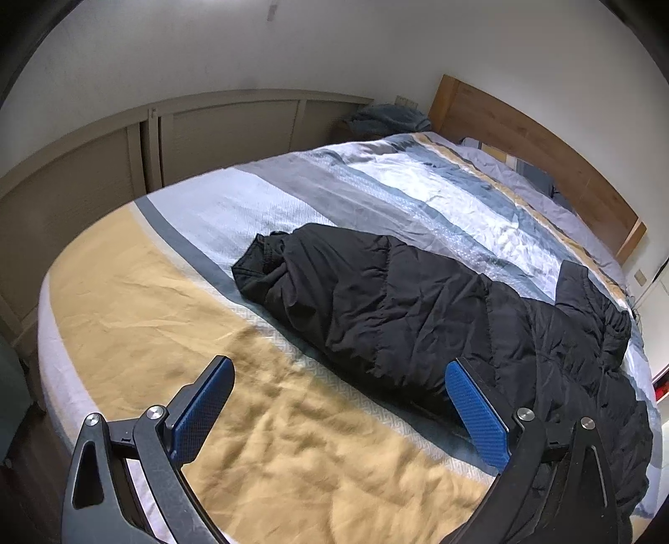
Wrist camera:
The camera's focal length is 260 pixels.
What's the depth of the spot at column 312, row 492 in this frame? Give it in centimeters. 15.1cm
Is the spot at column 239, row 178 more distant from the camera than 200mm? yes
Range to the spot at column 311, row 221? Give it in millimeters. 360mm
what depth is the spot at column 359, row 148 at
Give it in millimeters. 672mm
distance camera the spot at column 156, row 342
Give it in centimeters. 18.5cm
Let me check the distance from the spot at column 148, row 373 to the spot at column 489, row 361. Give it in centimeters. 32.1cm
